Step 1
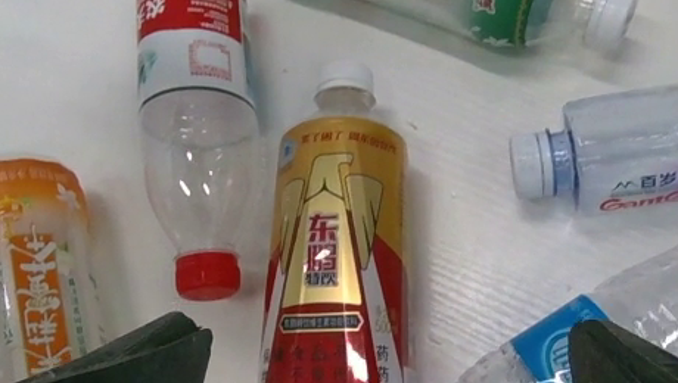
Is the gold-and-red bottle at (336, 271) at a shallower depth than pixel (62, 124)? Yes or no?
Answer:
Yes
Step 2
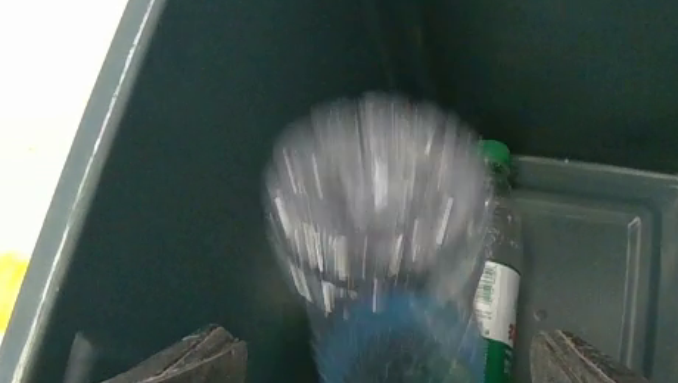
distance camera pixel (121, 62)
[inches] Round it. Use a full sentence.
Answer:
From the viewpoint of this photo, pixel (121, 62) is 8 inches away.
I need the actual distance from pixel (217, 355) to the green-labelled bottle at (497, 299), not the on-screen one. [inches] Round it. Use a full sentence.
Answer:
The direct distance between pixel (217, 355) and the green-labelled bottle at (497, 299) works out to 13 inches.
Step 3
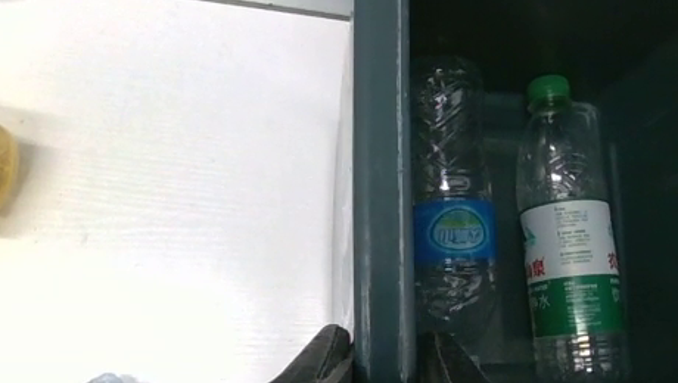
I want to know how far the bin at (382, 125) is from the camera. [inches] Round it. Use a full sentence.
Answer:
As far as I can tell, the bin at (382, 125) is 5 inches from the camera.
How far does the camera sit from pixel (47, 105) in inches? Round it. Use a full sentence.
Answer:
The distance from the camera to pixel (47, 105) is 19 inches.
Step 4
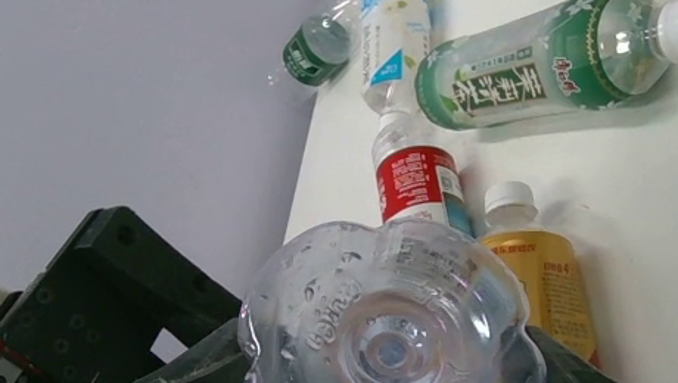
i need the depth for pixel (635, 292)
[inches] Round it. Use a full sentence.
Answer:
Seen from the camera, pixel (635, 292) lies at a depth of 13 inches.
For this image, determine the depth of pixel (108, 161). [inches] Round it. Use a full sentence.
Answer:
Looking through the camera, pixel (108, 161) is about 30 inches away.
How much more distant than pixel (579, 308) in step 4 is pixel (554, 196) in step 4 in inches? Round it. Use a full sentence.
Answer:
How much farther pixel (554, 196) in step 4 is than pixel (579, 308) in step 4 from the camera: 3 inches.
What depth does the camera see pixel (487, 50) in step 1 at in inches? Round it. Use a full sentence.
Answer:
Pixel (487, 50) in step 1 is at a depth of 15 inches.
